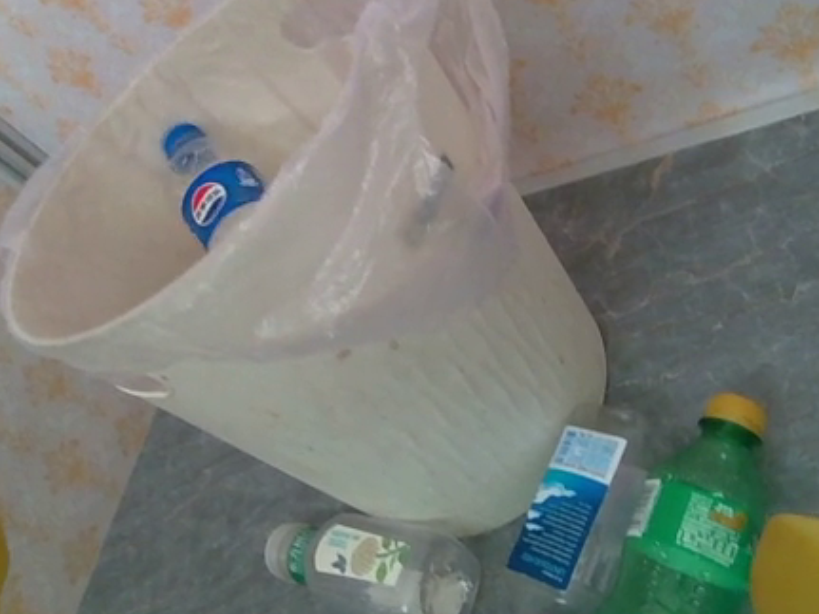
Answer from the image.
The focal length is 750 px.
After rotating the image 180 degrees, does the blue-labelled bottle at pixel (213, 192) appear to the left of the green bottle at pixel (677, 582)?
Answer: no
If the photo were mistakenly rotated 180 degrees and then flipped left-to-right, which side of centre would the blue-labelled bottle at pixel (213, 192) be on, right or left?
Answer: left
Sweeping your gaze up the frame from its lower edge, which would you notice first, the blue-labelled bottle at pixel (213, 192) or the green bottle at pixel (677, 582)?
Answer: the green bottle
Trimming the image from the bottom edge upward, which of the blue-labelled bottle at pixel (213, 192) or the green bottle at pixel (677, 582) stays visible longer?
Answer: the blue-labelled bottle
